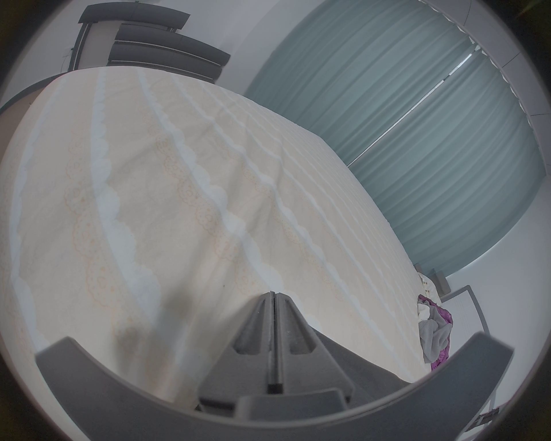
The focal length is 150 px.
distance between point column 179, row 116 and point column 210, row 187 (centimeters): 13.0
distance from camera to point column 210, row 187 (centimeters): 12.4
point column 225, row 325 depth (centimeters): 7.5
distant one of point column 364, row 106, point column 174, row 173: point column 364, row 106
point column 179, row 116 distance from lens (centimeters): 15.1
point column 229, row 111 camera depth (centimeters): 26.2
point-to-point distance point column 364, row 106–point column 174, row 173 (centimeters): 177.7
